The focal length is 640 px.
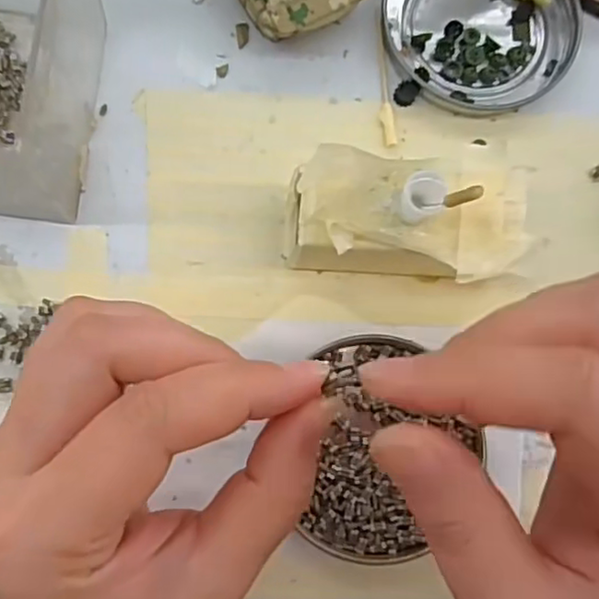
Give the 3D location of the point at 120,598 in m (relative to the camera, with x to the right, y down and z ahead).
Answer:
(-0.042, 0.069, 0.141)

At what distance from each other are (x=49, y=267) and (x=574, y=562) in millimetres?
198

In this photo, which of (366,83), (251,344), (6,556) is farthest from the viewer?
(366,83)

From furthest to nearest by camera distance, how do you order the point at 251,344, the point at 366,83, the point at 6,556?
the point at 366,83 > the point at 251,344 > the point at 6,556

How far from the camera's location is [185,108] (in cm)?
25.8

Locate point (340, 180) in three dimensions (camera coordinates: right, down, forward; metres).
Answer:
(0.013, -0.039, 0.219)

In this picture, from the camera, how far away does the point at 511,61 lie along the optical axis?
276 millimetres

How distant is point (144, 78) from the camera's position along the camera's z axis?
0.258 metres

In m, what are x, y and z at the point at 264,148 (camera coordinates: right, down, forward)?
(-0.015, -0.059, 0.258)

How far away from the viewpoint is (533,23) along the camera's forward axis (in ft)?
0.923

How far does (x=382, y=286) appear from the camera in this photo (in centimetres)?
25.3

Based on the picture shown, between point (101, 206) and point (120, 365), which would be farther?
point (101, 206)

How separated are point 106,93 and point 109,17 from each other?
31 millimetres

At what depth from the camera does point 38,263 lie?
0.239m

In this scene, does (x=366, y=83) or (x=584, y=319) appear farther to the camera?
(x=366, y=83)

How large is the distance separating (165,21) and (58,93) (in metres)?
0.053

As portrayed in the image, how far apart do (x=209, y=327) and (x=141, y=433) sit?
0.107 m

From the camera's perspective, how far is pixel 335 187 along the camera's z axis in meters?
0.218

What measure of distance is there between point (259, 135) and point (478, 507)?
173mm

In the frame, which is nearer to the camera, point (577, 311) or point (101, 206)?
point (577, 311)

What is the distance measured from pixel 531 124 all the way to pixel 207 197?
0.135 metres

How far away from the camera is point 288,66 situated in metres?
0.266

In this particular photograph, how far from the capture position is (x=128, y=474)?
130 millimetres
